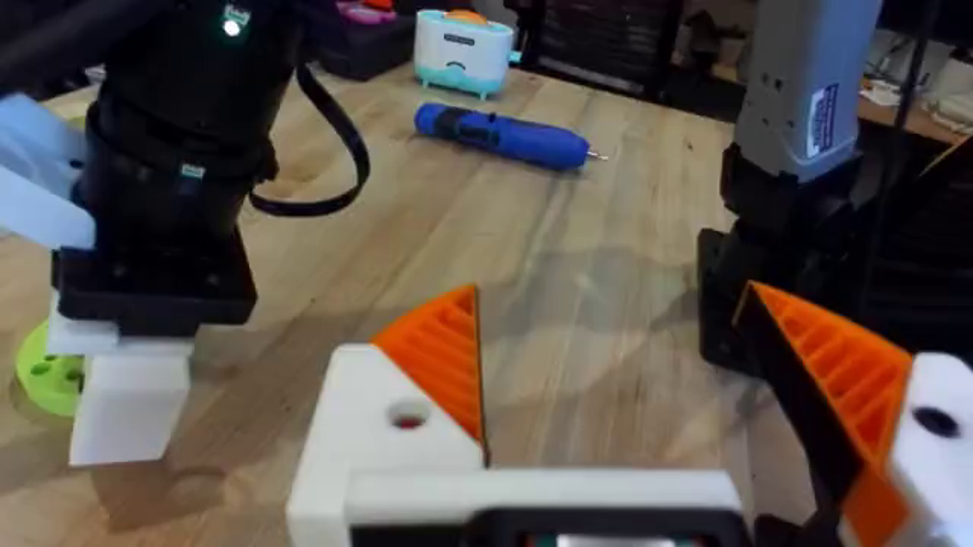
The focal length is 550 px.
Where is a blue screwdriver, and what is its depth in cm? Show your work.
Location: (545, 145)
Opposite edges: (417, 112), (598, 159)
Apparent span = sqrt((598 - 417)**2 + (159 - 112)**2) = 187 px
Physical span ~ 23.1 cm
Depth = focal length * physical span / apparent span = 550 * 23.1 / 187 = 67.9 cm
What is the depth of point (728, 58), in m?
1.76
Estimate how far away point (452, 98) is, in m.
0.78
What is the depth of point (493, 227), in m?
0.53
